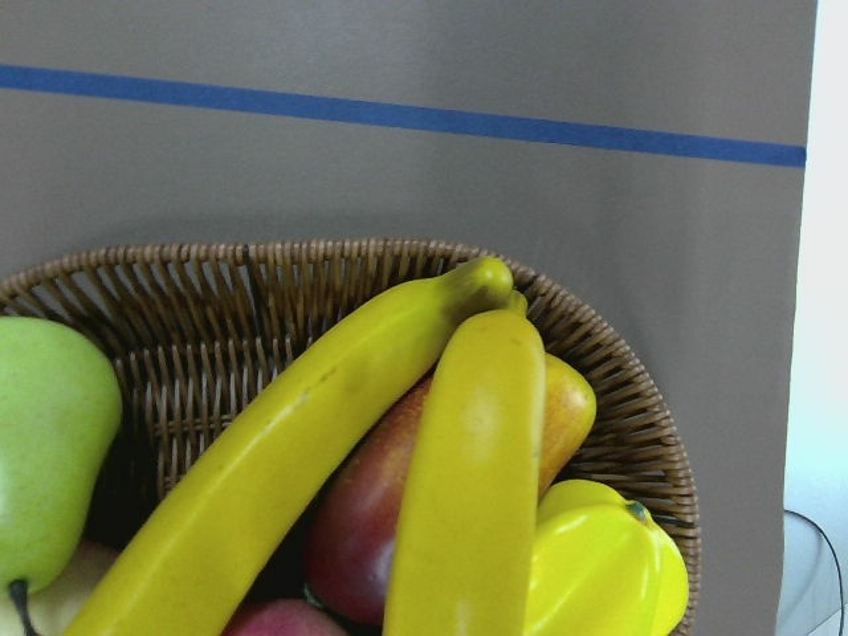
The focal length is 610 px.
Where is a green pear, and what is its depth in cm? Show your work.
Pixel: (60, 391)
Edge pixels: (60, 325), (60, 573)
Apparent span = 573 - 325 = 248 px
Physical span ≈ 7.8 cm
Distance = focal length · physical span / apparent span = 610 · 7.8 / 248 = 19.2 cm
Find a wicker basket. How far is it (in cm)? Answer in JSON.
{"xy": [199, 323], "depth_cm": 24.3}
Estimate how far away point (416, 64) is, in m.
0.268
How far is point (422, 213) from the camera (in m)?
0.267
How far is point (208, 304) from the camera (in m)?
0.240
